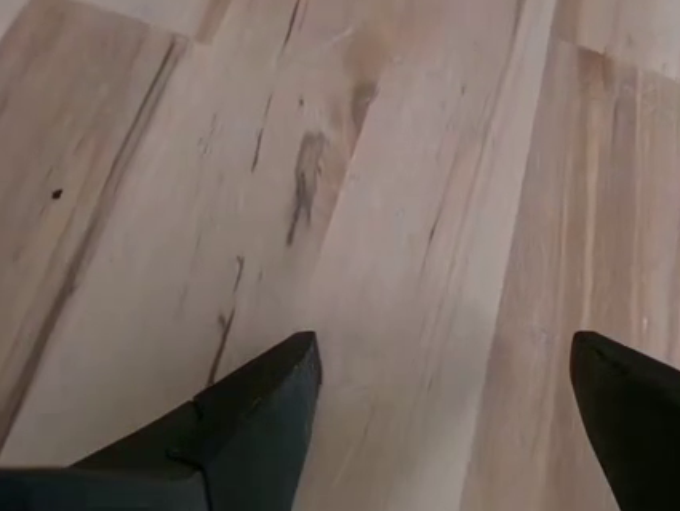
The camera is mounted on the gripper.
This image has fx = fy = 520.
In this photo, of the spot at (528, 114) and the spot at (164, 303), the more distant one is the spot at (528, 114).
The Euclidean distance from the spot at (528, 114) to the spot at (632, 226) measures 4.1 centimetres.
Relative to the camera, the spot at (21, 282) sits at a depth of 11.2 centimetres.
